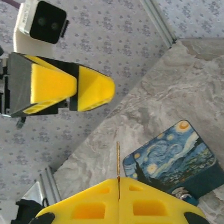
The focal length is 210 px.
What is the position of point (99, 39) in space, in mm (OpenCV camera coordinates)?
(-43, -256, 738)

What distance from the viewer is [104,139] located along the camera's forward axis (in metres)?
0.709

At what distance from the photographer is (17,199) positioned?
2.579ft

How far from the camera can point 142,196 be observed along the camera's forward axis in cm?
7.3

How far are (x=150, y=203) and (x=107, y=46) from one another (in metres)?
0.738

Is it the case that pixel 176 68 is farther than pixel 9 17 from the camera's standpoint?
Yes

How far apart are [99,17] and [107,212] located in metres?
0.742

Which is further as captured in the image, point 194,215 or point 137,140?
point 137,140

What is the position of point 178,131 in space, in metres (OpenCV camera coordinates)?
(0.139, 0.041, 0.435)

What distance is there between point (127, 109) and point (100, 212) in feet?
2.189

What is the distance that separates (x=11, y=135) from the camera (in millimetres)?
701

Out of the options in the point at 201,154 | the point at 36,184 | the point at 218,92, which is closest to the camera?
the point at 201,154

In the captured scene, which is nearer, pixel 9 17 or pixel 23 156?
pixel 9 17

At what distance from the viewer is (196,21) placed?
66.6cm

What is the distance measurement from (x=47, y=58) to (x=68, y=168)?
0.582 m

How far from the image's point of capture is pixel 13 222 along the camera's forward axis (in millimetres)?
478

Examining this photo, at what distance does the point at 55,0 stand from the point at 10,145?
49.2cm

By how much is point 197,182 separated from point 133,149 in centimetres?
24.5

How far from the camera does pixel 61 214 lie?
64 mm

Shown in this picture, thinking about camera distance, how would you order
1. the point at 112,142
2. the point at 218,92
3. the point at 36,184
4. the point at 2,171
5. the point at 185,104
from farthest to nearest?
the point at 36,184
the point at 2,171
the point at 112,142
the point at 185,104
the point at 218,92

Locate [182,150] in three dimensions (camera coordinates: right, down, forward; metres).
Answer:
(0.136, 0.074, 0.400)

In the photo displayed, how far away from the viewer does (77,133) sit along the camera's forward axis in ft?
2.626

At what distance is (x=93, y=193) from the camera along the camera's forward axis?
0.255 ft
